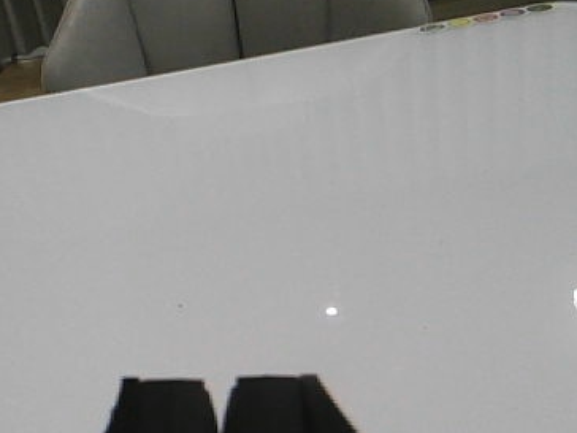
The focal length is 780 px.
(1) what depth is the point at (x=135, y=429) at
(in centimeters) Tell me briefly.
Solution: It's roughly 10.0 cm from the lens.
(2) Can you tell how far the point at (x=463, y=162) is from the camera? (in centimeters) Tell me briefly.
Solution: Roughly 57.6 cm from the viewpoint.
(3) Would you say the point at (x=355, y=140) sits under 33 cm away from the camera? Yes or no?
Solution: No.
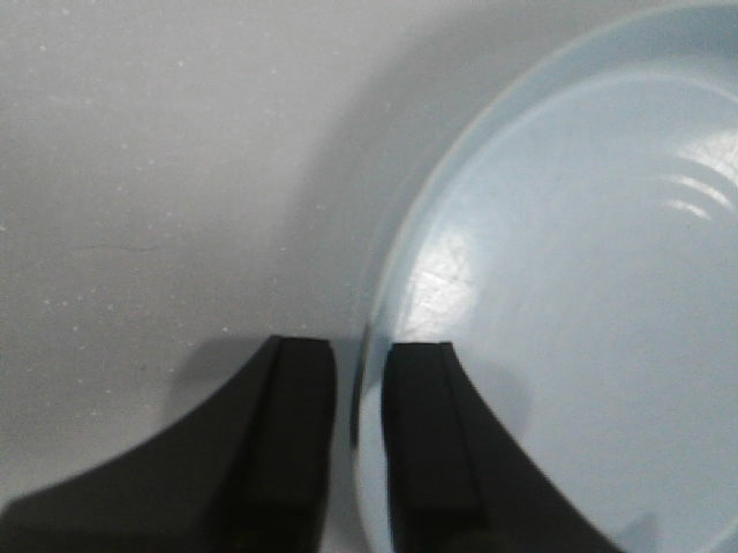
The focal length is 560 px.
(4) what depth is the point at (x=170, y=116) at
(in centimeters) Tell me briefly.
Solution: It's roughly 11.6 cm from the lens.
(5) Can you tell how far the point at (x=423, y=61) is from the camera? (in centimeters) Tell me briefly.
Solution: Roughly 13.0 cm from the viewpoint.
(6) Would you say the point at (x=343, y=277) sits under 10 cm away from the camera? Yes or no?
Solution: No.
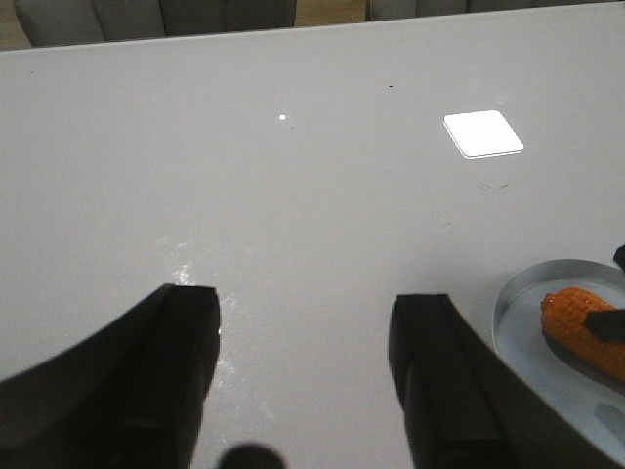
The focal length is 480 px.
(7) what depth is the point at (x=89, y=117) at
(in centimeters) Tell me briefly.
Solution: It's roughly 61.2 cm from the lens.
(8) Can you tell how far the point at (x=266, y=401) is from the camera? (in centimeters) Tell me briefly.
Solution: Roughly 37.5 cm from the viewpoint.
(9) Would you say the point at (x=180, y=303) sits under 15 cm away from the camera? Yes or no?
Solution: Yes.
